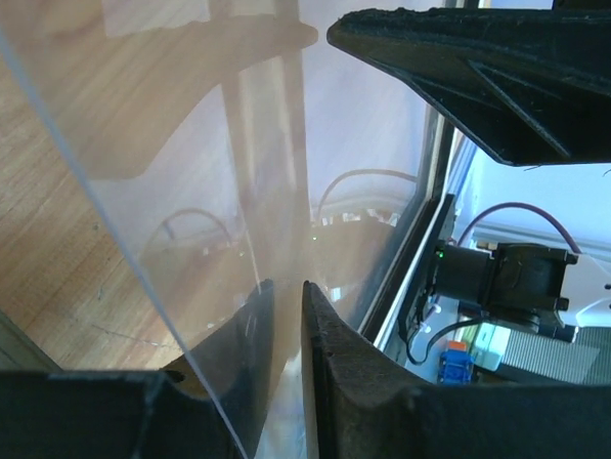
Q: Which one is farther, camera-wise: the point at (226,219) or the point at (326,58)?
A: the point at (326,58)
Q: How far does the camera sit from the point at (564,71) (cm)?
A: about 10.1 cm
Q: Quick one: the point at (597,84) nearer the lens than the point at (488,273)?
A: yes
